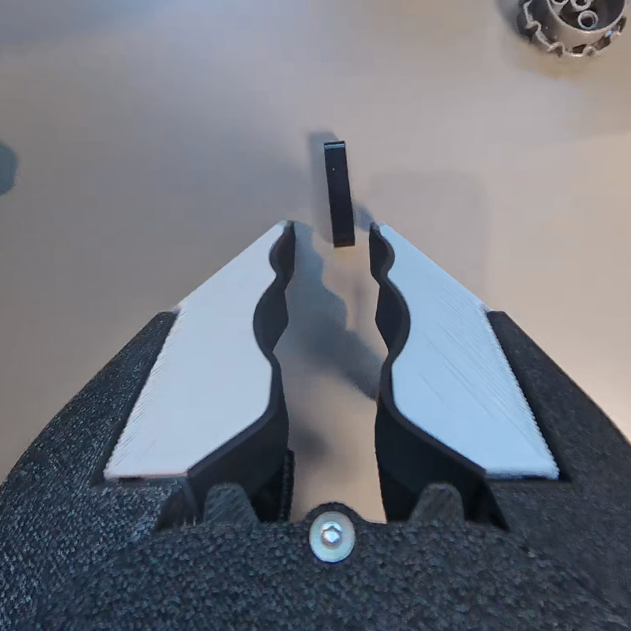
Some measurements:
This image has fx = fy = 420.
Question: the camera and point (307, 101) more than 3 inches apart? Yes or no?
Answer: Yes.

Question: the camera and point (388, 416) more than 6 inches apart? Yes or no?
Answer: No.

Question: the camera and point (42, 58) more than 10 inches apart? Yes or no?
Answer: No.

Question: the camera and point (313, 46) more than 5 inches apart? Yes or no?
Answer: Yes.

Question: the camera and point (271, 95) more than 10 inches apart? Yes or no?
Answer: No.

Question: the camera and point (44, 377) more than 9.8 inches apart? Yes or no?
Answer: No.

